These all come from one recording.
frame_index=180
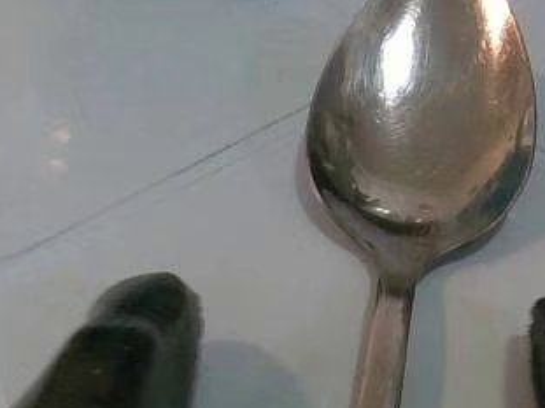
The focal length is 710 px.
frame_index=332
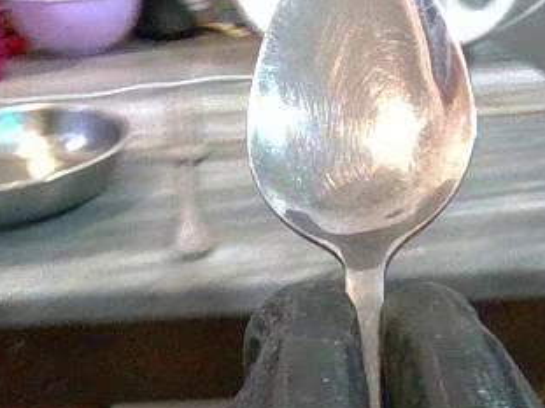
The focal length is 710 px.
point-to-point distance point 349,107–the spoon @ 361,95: 0.3 centimeters
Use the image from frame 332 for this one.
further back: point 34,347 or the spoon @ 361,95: point 34,347
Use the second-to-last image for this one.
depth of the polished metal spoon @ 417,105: 12.6 centimeters
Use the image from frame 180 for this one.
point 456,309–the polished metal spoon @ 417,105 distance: 3.7 centimeters
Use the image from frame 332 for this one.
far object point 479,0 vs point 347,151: point 479,0
